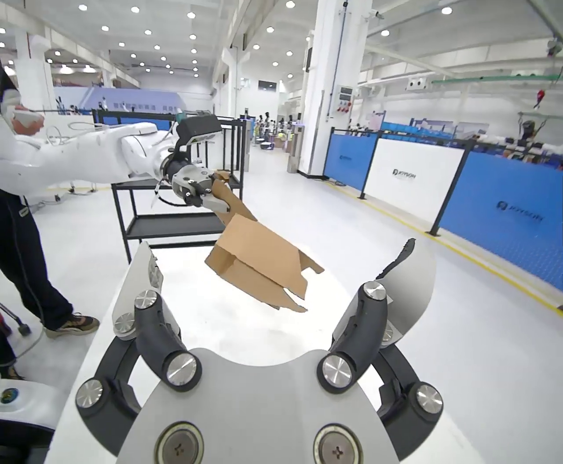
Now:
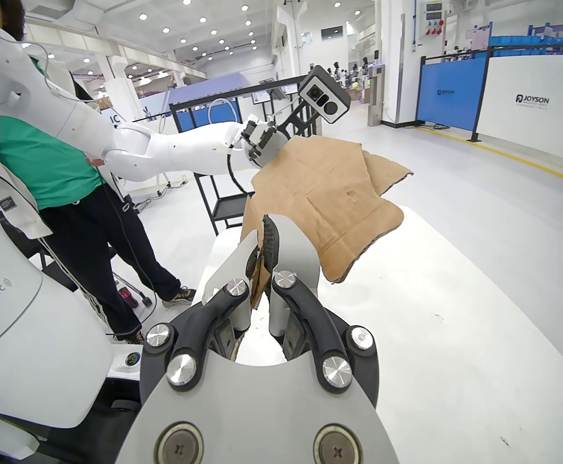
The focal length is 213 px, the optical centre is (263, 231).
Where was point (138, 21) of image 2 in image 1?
[76, 10]
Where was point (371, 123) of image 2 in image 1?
[290, 170]
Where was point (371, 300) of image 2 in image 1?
[270, 319]
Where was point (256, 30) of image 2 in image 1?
[200, 61]
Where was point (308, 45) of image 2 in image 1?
[246, 90]
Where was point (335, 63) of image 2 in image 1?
[266, 113]
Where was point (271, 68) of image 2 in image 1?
[209, 99]
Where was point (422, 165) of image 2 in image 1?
[324, 212]
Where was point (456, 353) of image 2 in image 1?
hidden
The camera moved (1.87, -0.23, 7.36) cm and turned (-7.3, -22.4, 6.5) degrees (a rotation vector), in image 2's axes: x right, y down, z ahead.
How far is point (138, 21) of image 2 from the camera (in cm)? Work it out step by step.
In image 1: (76, 10)
Lens distortion: too large to triangulate
Depth ≈ 410.3 cm
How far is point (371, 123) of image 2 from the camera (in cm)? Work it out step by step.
In image 1: (290, 170)
Lens distortion: too large to triangulate
Depth ≈ 415.6 cm
